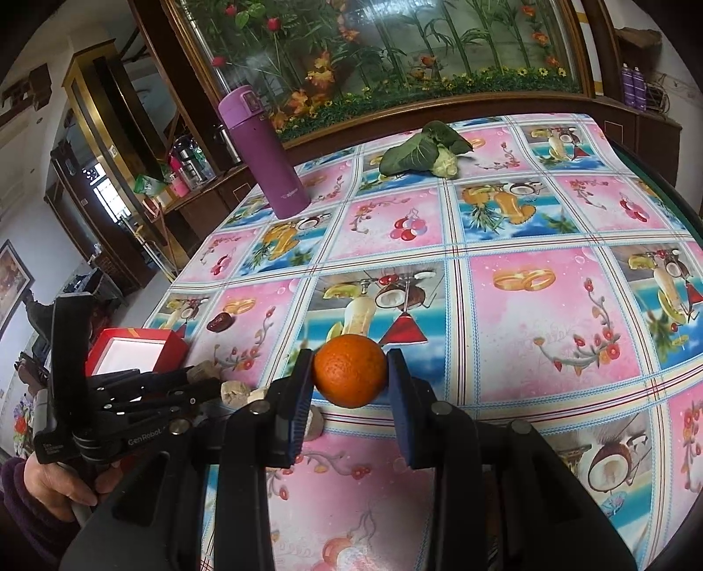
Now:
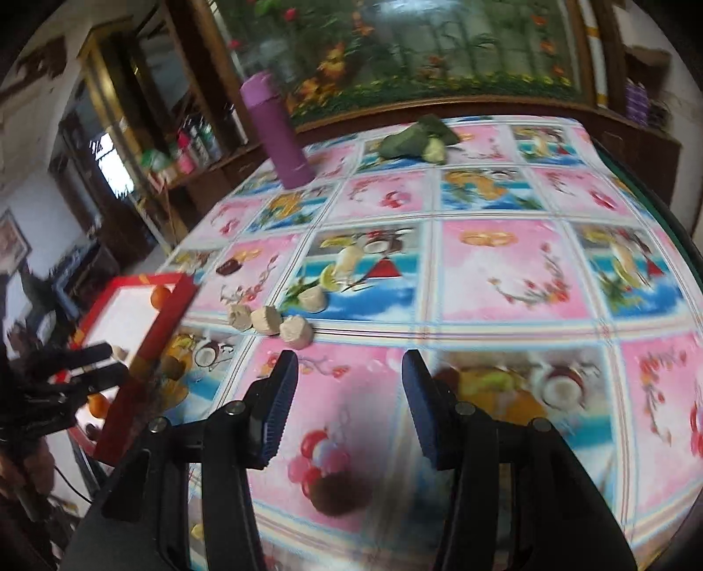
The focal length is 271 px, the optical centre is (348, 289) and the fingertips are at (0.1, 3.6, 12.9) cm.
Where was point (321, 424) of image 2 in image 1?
[344, 532]
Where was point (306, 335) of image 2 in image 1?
[316, 423]
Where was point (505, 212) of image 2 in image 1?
[538, 239]
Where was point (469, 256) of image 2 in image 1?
[506, 307]
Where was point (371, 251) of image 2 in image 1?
[386, 304]
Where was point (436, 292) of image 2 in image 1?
[471, 362]
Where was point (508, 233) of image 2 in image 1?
[546, 270]
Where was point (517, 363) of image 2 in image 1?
[567, 447]
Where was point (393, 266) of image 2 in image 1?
[415, 327]
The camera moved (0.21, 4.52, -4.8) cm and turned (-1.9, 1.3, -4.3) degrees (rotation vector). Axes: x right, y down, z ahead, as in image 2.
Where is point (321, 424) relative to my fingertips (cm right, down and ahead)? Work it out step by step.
In image 1: (344, 532)
Lens distortion: too large to triangulate
Depth ≈ 15.8 cm
Right of the camera ≈ -1.7 cm
Down from the camera ≈ 8.7 cm
Offset = (right, down, depth) − fingertips = (-1.7, 8.7, 15.8) − (0.1, 3.6, 12.9) = (-1.8, 5.1, 2.9) cm
Is that point where the fingertips would close? no
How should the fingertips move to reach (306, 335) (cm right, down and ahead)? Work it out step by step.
In image 1: (316, 423)
Lens distortion: too large to triangulate
Depth ≈ 20.2 cm
Right of the camera = (x − centre x) × depth / focal length = (306 − 348) × 20.2 / 271 = -3.1 cm
Down from the camera = (y − centre y) × depth / focal length = (335 − 289) × 20.2 / 271 = 3.4 cm
Offset = (right, down, depth) − fingertips = (-3.1, 3.4, 20.2) − (0.1, 3.6, 12.9) = (-3.2, -0.2, 7.3) cm
Is that point where the fingertips would close? no
